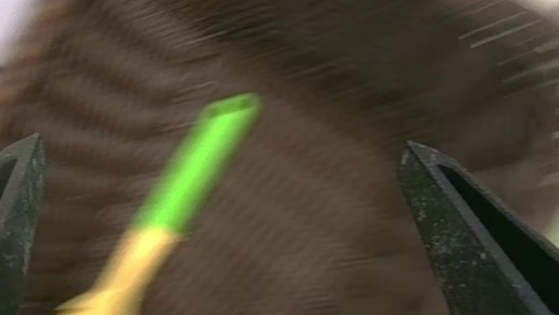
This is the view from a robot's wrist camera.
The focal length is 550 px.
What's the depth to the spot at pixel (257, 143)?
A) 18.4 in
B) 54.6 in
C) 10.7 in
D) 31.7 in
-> C
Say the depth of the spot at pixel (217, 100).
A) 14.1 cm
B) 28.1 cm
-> B
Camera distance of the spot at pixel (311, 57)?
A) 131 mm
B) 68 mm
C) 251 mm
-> C
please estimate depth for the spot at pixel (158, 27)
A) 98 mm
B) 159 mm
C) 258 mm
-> C
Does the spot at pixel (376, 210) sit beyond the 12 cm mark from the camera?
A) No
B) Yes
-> B
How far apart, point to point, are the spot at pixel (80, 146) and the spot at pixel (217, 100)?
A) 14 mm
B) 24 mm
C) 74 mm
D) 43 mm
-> C
